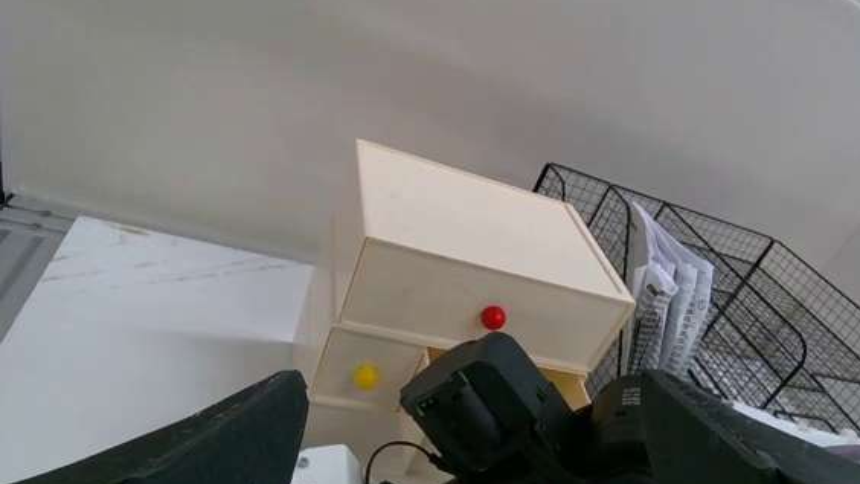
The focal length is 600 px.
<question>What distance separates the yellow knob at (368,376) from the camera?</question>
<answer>18 inches</answer>
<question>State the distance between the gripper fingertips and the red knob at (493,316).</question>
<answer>12 inches</answer>
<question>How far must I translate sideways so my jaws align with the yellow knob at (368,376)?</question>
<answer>4 inches to the left</answer>
